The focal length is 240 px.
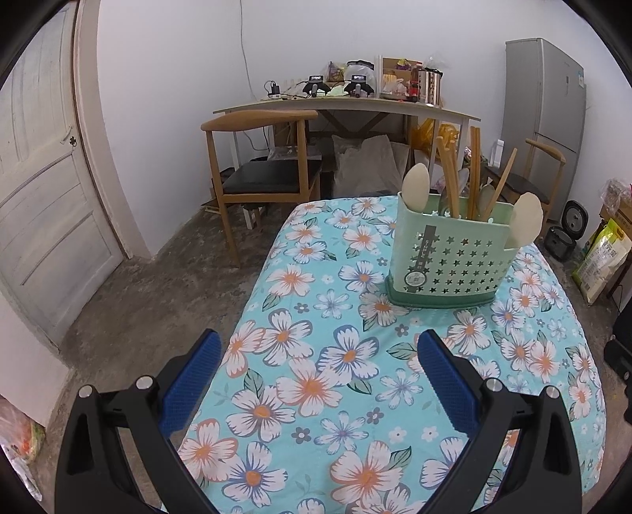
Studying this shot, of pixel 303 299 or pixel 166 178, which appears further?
pixel 166 178

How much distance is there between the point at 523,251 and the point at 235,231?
1.378m

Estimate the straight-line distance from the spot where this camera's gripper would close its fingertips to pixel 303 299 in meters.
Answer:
0.192

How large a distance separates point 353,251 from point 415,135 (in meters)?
1.642

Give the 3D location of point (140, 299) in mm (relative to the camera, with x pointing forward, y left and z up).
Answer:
(989, 888, -165)

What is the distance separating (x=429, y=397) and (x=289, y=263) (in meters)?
0.269

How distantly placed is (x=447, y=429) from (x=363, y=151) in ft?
4.916

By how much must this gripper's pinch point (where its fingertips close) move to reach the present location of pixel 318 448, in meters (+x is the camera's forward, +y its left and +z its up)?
(0.052, -0.002, -0.137)

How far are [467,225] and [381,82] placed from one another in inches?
55.53

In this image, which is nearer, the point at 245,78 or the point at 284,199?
the point at 284,199

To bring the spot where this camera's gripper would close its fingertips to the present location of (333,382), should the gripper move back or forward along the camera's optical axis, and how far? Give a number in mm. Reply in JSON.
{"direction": "forward", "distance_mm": 107}

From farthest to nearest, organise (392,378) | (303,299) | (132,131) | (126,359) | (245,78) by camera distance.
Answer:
(245,78) → (132,131) → (126,359) → (303,299) → (392,378)

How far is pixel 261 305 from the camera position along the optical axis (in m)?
0.315

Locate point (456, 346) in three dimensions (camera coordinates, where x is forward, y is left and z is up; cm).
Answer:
(25.0, -17.1, -9.7)

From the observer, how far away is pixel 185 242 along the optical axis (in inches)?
52.58

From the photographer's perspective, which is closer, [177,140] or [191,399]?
[191,399]

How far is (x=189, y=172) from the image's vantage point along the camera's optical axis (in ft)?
4.788

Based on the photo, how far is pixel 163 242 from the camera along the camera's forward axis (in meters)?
1.323

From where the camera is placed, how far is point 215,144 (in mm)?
1676

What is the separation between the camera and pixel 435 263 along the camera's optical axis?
0.867 ft

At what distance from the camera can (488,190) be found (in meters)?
0.240

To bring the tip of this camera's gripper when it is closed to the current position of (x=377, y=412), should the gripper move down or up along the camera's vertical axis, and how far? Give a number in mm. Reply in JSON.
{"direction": "down", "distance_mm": 112}

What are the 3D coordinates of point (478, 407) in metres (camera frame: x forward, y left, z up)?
(0.056, -0.053, -0.046)

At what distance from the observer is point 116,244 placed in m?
1.156

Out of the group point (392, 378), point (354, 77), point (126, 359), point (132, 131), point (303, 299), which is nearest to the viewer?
point (392, 378)

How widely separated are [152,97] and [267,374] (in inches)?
63.01

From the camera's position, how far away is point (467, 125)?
29.93 inches
